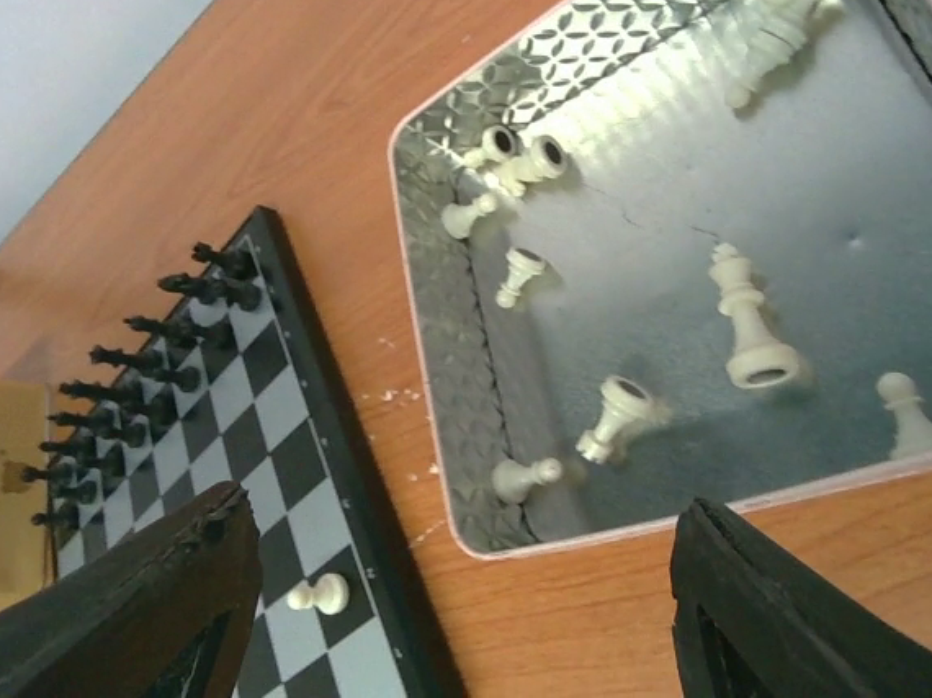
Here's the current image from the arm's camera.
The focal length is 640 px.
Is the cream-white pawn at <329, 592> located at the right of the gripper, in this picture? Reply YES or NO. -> NO
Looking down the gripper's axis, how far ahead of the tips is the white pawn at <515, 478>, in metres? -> 0.103 metres along the approach axis.
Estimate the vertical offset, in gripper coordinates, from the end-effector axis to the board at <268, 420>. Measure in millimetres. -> For the arm to point straight at the board at <268, 420>, its up/down shift in the gripper's frame is 129 millimetres down.
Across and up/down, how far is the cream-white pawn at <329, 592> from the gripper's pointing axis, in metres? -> The gripper should go 0.057 metres to the left and 0.152 metres down.
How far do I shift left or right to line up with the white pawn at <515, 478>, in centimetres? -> I'd say 1.6 centimetres to the right.
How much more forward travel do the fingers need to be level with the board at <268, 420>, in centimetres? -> 18.6 centimetres in the pointing direction.
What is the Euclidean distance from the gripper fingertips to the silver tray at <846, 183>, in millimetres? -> Around 168 millimetres to the silver tray at <846, 183>.
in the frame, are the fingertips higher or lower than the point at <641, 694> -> The fingertips are higher in the frame.
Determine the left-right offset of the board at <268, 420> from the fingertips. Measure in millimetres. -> From here, 101 millimetres to the left.
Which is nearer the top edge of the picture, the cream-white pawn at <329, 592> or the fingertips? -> The fingertips are nearer the top of the picture than the cream-white pawn at <329, 592>.
